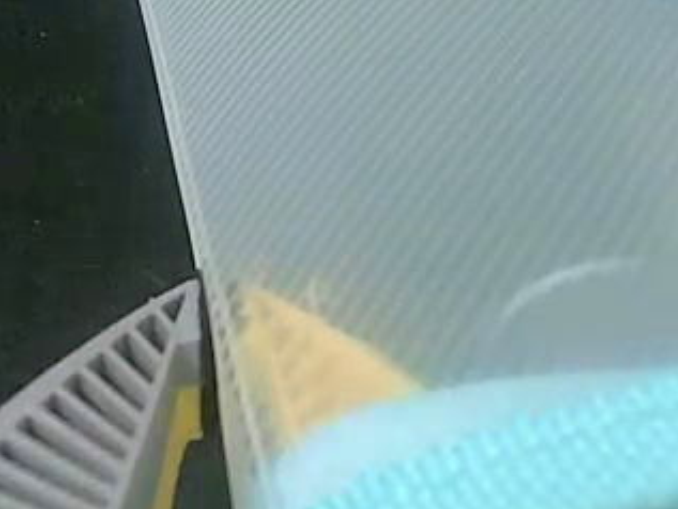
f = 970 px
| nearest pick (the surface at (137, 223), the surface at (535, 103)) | surface at (535, 103) |
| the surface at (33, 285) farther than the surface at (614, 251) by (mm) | 66 |
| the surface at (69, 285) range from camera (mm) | 244 |
